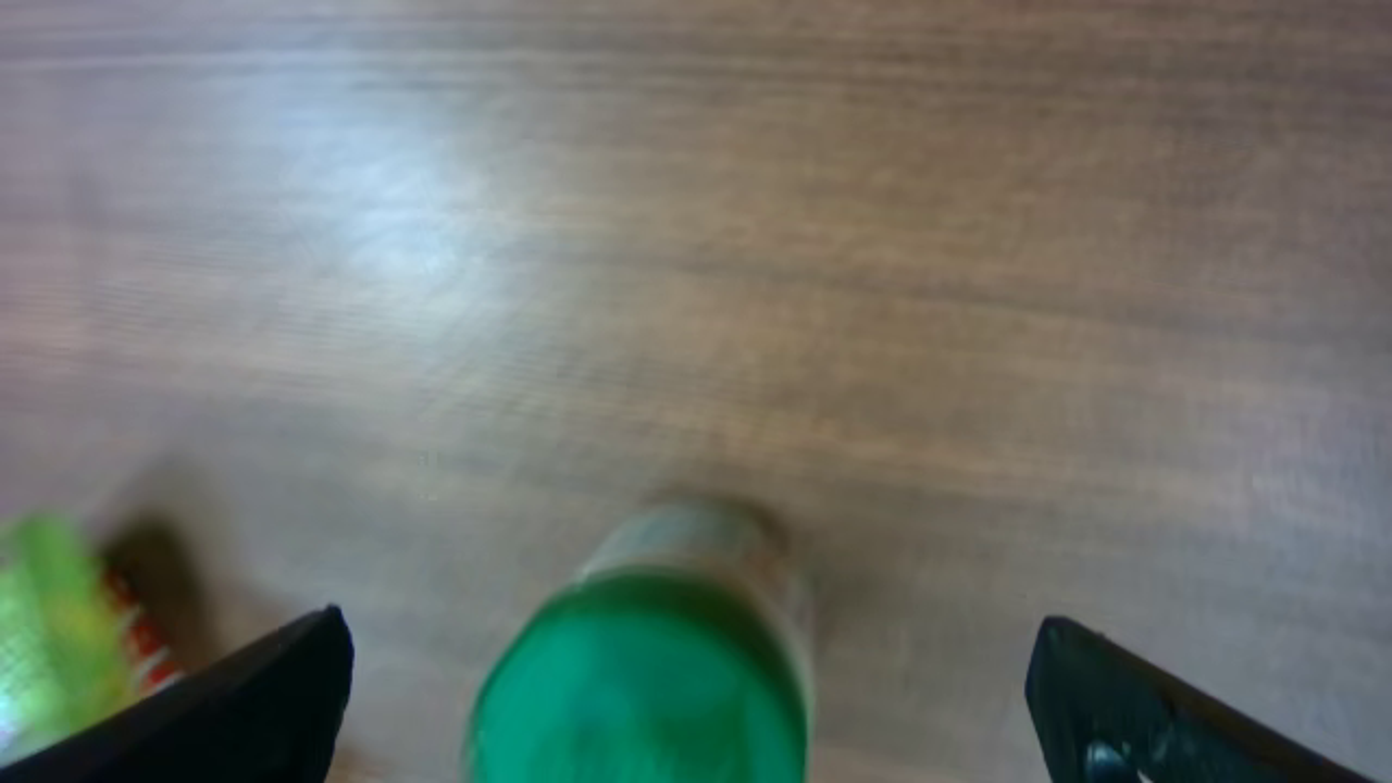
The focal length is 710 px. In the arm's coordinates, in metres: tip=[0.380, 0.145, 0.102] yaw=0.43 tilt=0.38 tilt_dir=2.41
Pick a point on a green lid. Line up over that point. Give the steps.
Green lid: pixel (640, 688)
Spot straight below the gripper: (752, 477)
Offset right in the image ≈ -0.013 m
Offset up in the image ≈ -0.021 m
Image right, in the arm's axes = (cos(yaw), sin(yaw)) = (cos(0.43), sin(0.43)) = (0.909, 0.417)
Image up, in the arm's axes = (-sin(yaw), cos(yaw)) = (-0.417, 0.909)
Move = offset right * image right + offset up * image up = -0.013 * (0.909, 0.417) + (-0.021) * (-0.417, 0.909) = (-0.003, -0.025) m
Target = tip + move = (0.380, 0.145) + (-0.003, -0.025) = (0.377, 0.120) m
Distance to move = sqrt((-0.003)^2 + (-0.025)^2) = 0.025 m
Lined up to begin with (within 0.02 m)? 0.025 >= 0.02, so no
